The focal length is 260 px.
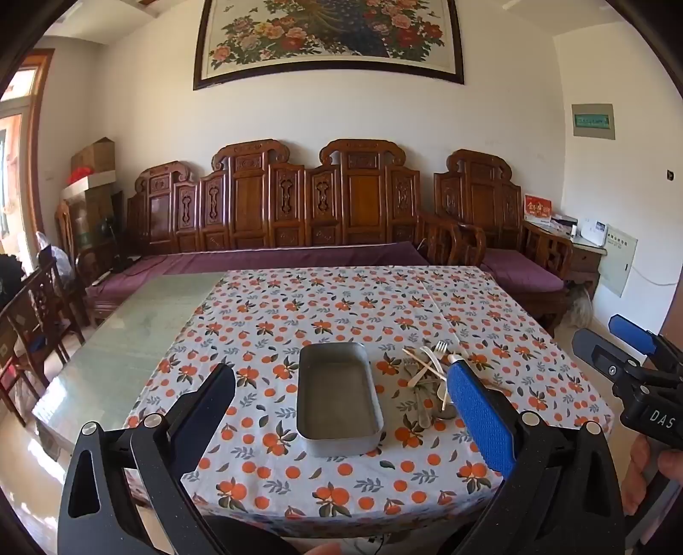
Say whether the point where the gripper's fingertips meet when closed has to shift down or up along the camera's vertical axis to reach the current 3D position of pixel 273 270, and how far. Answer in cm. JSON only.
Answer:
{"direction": "up", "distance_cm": 10.6}

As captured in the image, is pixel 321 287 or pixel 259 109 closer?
pixel 321 287

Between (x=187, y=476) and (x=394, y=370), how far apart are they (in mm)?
420

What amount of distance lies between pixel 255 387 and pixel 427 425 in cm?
31.3

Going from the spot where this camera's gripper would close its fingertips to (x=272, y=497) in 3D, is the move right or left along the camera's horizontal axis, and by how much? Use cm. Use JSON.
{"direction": "left", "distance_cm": 9.2}

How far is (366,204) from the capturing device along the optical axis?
4.940ft

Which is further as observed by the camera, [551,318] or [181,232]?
[181,232]

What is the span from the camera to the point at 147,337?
0.558 meters

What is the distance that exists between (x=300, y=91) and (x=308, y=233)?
0.935m

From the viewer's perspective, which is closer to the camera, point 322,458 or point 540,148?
point 322,458

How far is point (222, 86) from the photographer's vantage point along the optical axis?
119.9 centimetres

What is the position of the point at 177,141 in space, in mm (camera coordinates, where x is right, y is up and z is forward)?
(-1133, 1031, 1338)

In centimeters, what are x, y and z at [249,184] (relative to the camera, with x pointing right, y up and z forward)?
(-56.3, 65.3, 146.0)

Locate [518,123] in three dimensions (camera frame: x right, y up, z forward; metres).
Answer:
(1.297, 1.224, 1.295)

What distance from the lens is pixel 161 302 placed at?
727mm

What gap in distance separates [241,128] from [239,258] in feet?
2.794

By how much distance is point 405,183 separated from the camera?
1473mm

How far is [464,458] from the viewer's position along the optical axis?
0.306 m

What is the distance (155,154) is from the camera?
4.446 ft

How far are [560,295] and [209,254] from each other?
2.066 metres

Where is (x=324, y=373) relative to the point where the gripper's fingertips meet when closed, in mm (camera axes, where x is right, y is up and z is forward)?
(-31, -124, 353)

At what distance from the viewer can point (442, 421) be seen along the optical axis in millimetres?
375

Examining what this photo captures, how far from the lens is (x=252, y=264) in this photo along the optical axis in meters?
1.298

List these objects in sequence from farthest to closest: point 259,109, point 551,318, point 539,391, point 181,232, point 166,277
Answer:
1. point 181,232
2. point 259,109
3. point 551,318
4. point 166,277
5. point 539,391

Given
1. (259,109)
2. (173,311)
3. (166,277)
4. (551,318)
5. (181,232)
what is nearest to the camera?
(173,311)

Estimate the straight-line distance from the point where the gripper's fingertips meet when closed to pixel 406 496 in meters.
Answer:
0.290

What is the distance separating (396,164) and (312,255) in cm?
75.4
